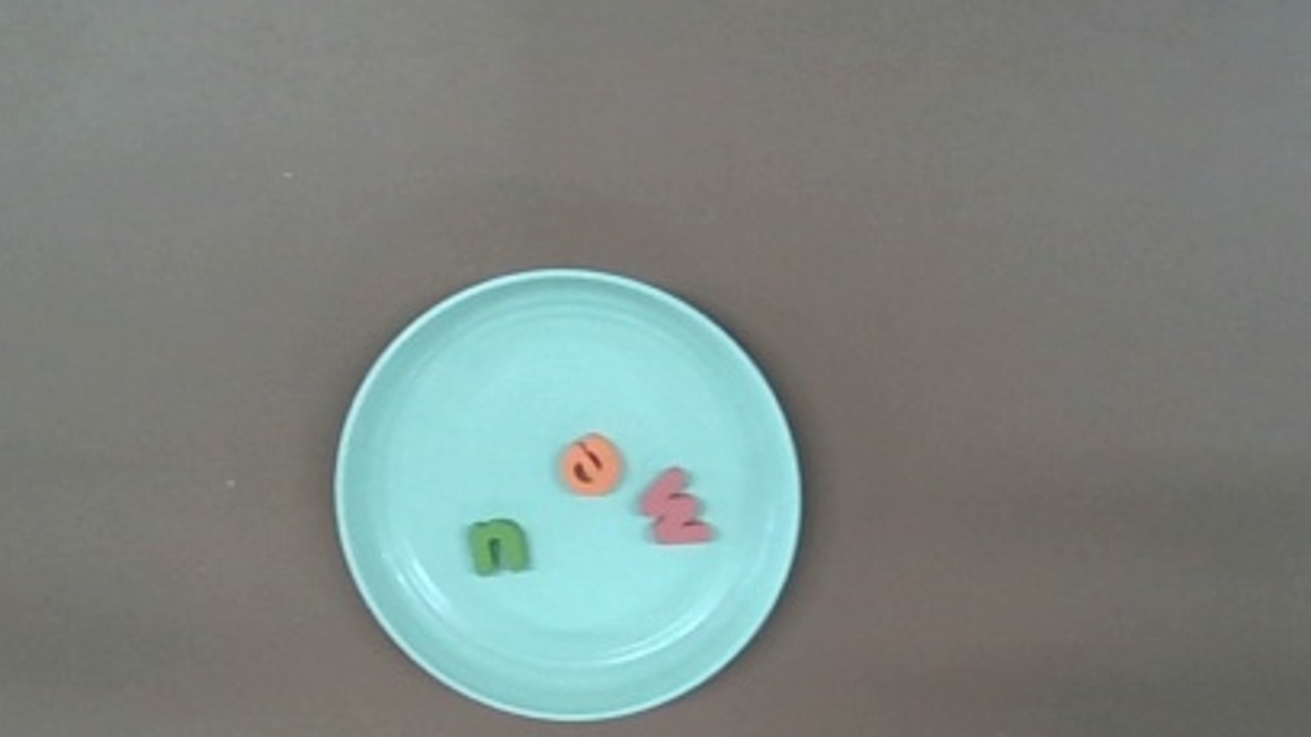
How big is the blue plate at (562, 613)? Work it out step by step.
Physical size: about 19.8 cm
Edge pixels: (338, 495), (799, 495)
Size in pixels = 799 - 338 = 461 px
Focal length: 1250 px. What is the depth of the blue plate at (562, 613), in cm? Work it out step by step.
Depth = focal length * physical size / size in pixels = 1250 * 19.8 / 461 = 53.7 cm
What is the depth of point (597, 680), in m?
0.565
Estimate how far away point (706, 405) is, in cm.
52.8
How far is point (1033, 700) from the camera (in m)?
0.565
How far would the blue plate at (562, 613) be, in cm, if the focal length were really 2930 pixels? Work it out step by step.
Depth = focal length * physical size / size in pixels = 2930 * 19.8 / 461 = 125.8 cm
